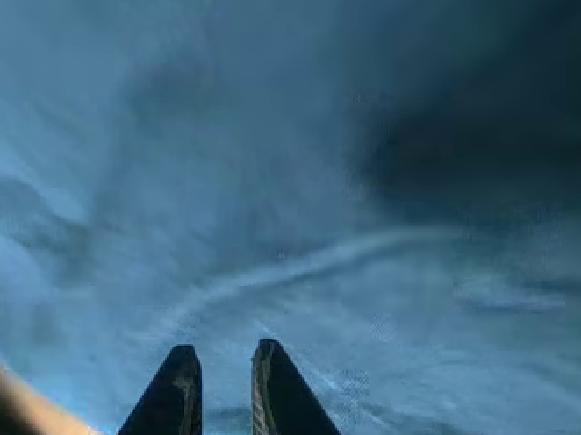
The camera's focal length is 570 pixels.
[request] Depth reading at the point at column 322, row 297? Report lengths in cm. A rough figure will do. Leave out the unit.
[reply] 16
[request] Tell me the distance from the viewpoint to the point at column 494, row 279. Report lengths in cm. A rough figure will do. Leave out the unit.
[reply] 13
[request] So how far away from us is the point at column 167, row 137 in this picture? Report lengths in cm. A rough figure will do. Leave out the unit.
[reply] 17
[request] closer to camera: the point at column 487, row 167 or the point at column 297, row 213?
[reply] point at column 487, row 167
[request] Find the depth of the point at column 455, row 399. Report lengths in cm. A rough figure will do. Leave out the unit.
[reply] 15
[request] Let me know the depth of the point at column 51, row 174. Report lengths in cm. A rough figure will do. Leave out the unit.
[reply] 22
